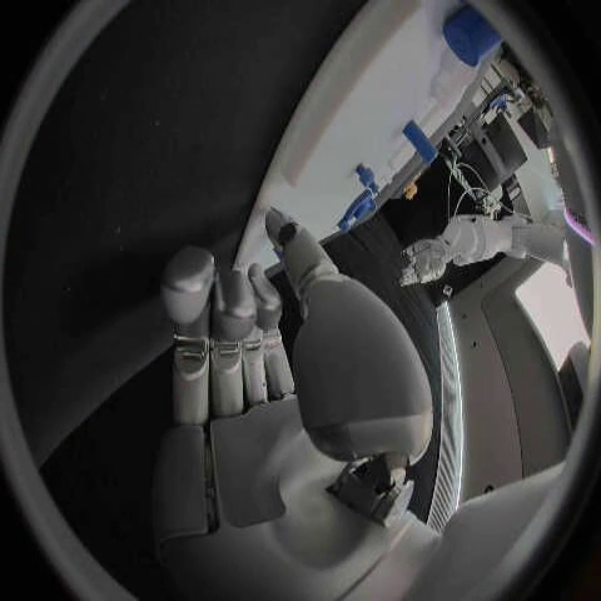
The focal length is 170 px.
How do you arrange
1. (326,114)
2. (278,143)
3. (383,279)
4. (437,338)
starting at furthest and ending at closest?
(437,338) → (383,279) → (278,143) → (326,114)

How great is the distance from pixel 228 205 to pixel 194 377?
8.2cm

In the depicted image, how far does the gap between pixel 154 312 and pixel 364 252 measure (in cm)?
161.0

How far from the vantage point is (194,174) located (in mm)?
61

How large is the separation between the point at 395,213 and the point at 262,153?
3.057 meters

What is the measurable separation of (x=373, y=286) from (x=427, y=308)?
1.660 metres

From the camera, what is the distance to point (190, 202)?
0.234 ft

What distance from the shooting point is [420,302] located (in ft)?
6.639

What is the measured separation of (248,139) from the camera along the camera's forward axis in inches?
2.67

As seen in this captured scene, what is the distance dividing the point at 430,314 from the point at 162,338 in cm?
309.1

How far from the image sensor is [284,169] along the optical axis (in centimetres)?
8.9

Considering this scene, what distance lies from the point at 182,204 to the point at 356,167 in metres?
0.142

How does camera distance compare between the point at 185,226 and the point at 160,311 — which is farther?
the point at 160,311

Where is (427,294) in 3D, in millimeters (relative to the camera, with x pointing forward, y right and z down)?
(2430, 2322, -71)

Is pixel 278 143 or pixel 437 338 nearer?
pixel 278 143

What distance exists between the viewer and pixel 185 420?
69 mm

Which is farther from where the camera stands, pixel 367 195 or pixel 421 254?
pixel 421 254

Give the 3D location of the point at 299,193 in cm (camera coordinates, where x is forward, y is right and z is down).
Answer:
(12.5, 0.4, -6.8)

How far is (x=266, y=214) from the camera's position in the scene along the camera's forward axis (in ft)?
0.382

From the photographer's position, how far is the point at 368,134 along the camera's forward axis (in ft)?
0.305

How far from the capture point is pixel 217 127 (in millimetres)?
52

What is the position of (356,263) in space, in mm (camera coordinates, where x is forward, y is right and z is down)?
(1320, 500, -239)

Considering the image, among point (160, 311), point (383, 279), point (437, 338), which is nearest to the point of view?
point (160, 311)
